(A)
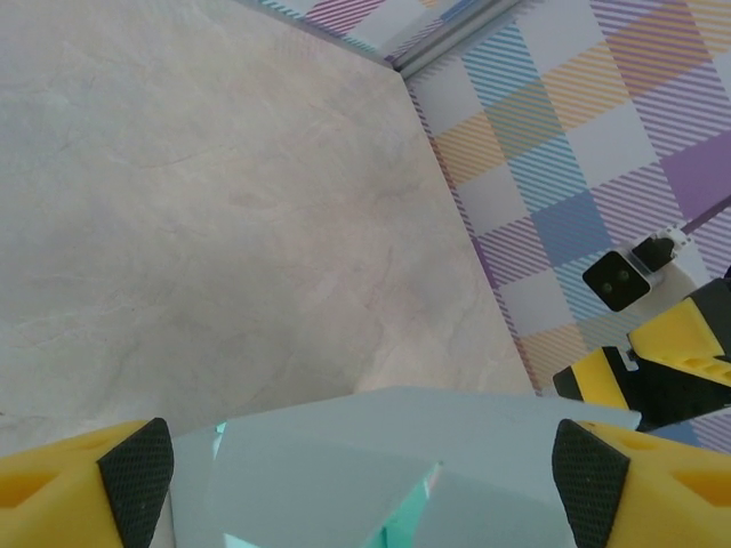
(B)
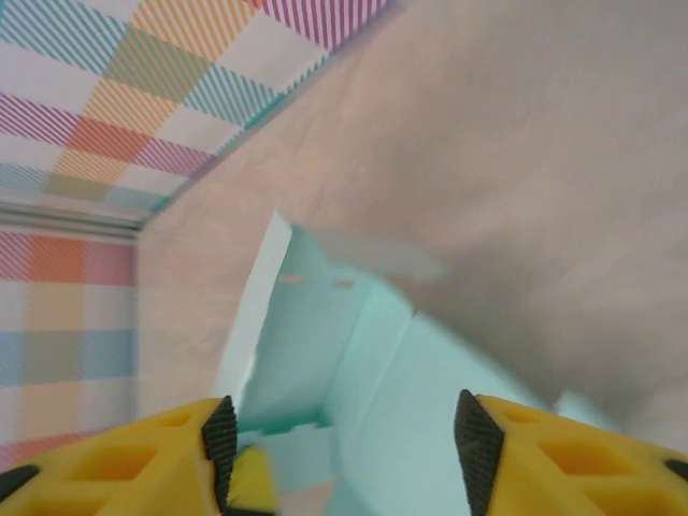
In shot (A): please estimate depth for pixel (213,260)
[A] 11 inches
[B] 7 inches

[A]

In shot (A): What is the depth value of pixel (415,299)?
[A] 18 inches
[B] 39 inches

[A]

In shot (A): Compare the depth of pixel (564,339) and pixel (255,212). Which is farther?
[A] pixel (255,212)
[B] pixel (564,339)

[B]

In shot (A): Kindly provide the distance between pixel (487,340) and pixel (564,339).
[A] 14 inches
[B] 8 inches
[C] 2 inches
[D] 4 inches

[B]

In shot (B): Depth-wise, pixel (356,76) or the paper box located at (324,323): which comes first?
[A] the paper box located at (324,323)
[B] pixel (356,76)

[A]

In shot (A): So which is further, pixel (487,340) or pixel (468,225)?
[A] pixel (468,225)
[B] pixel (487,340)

[A]

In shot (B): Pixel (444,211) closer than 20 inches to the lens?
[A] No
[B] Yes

[B]

